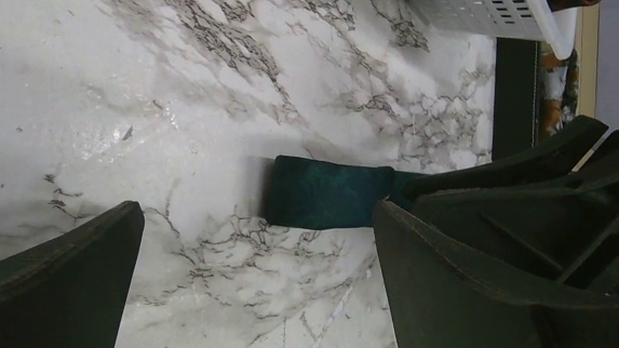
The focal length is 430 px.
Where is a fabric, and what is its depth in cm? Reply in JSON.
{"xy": [312, 195], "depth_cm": 23.4}
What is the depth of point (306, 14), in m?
0.264
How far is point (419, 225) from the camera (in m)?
0.119
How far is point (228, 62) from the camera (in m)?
0.220
